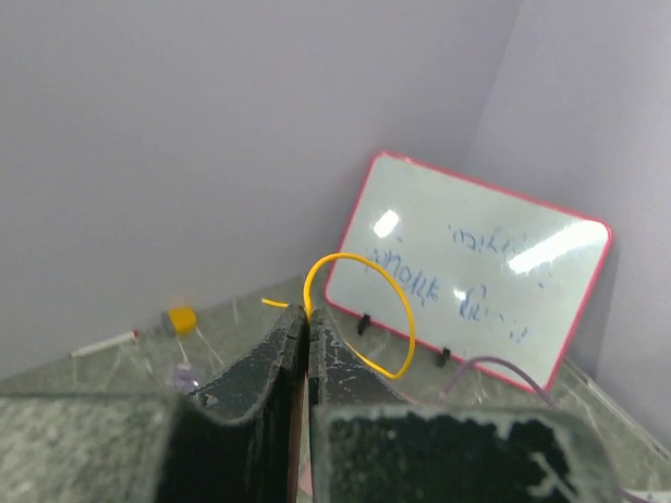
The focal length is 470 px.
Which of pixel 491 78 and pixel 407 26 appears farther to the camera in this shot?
pixel 491 78

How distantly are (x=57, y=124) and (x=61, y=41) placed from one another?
3.80 inches

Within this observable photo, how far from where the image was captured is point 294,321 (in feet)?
0.401

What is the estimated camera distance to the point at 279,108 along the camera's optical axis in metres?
0.703

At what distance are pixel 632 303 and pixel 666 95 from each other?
33.5 centimetres

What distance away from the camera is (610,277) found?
0.810 metres

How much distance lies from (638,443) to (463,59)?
715mm

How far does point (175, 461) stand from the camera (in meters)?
0.033

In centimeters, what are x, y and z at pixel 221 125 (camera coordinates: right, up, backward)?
(-16.3, 18.0, -67.2)

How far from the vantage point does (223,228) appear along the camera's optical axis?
78.4cm

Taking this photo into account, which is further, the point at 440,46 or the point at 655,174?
the point at 440,46

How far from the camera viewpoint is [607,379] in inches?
34.32

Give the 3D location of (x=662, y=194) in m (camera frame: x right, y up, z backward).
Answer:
(0.490, 0.086, -0.704)

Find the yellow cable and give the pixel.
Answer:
(400, 293)

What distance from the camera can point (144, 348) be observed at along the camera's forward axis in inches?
31.04

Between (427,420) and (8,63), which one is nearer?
(427,420)

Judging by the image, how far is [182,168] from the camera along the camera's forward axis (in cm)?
67.7

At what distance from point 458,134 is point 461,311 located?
1.215ft
